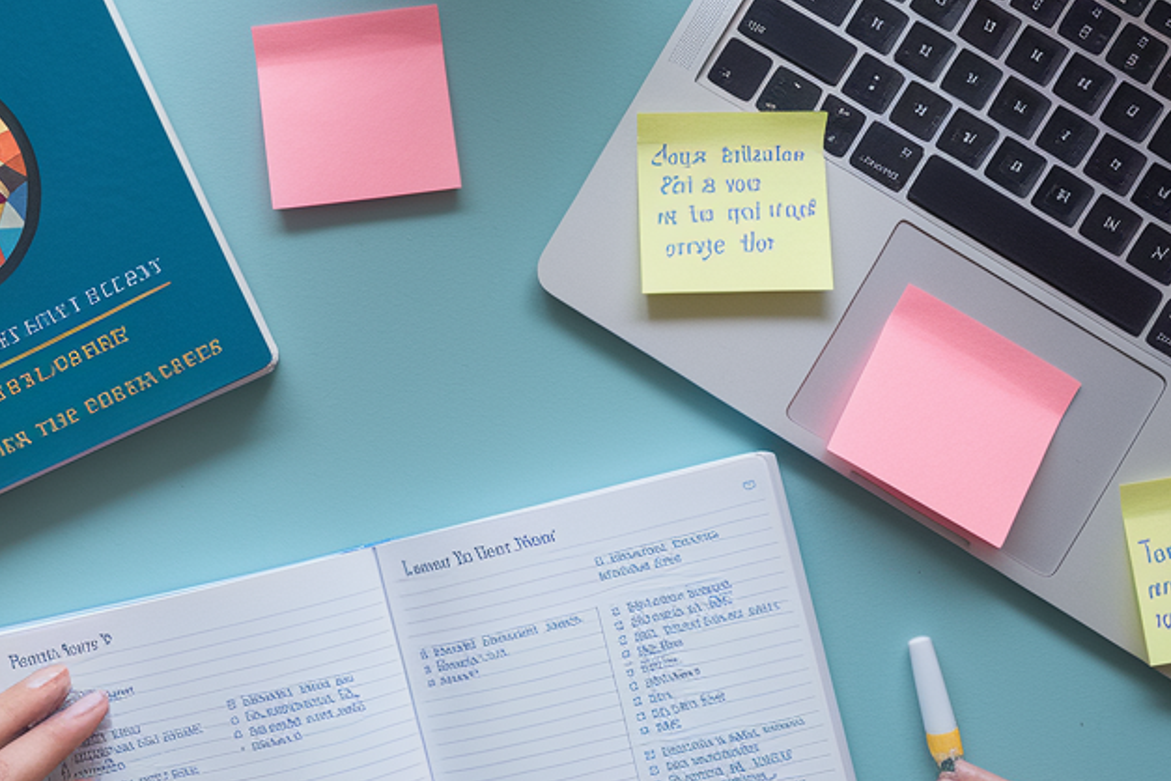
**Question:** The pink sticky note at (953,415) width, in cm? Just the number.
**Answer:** 7.9

